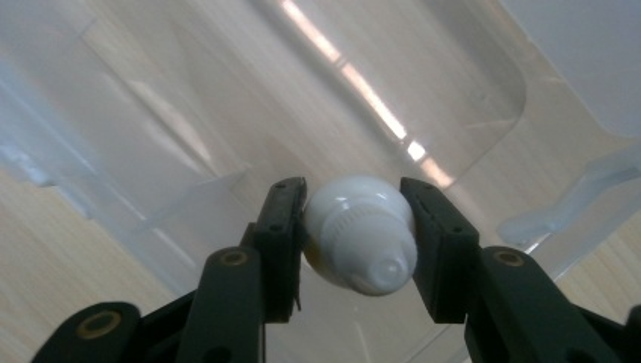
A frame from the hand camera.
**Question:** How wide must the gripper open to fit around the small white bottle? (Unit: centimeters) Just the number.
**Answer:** 2.7

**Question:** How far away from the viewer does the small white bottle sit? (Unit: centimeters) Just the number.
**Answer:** 7.3

